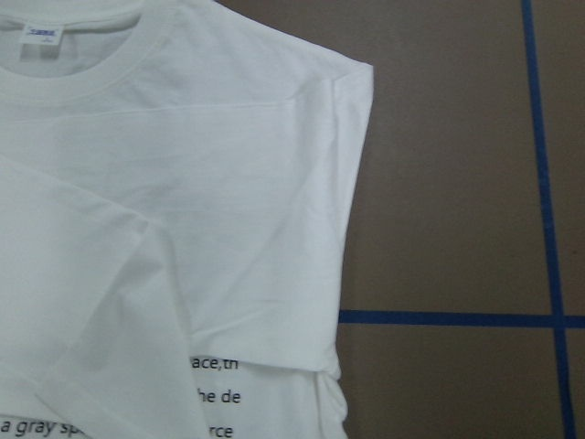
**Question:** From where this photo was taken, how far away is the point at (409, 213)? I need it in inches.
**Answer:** 13.6 inches

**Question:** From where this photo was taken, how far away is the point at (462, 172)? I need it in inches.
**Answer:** 14.0 inches

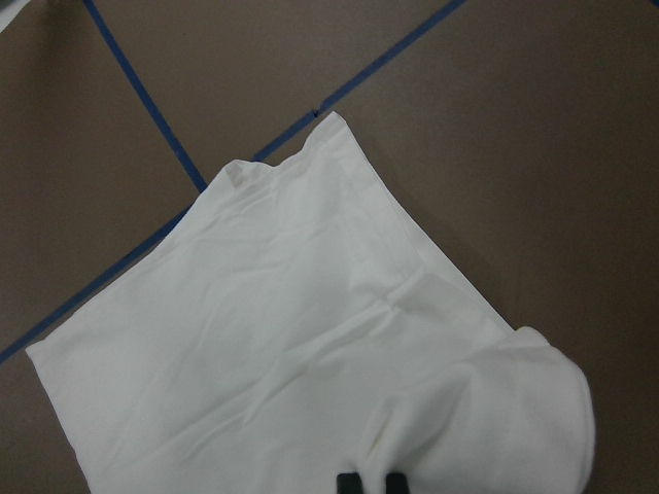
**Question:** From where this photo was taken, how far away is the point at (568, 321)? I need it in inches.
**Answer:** 12.8 inches

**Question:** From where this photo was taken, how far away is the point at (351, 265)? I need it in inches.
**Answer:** 14.9 inches

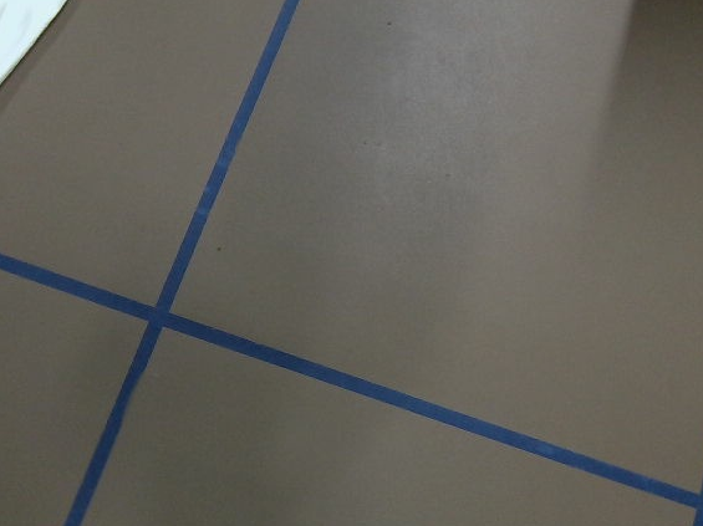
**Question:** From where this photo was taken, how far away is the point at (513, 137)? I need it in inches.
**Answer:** 17.0 inches

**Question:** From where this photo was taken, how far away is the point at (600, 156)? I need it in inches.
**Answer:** 17.1 inches

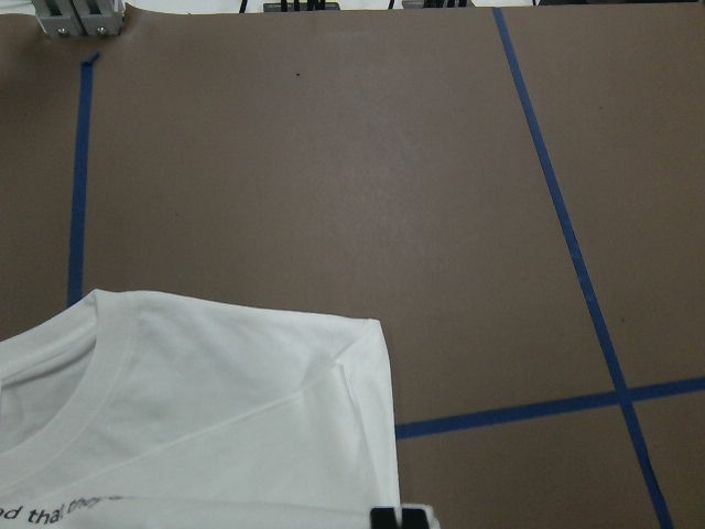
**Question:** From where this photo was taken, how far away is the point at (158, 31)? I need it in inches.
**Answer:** 18.7 inches

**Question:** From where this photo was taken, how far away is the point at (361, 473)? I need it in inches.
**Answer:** 13.5 inches

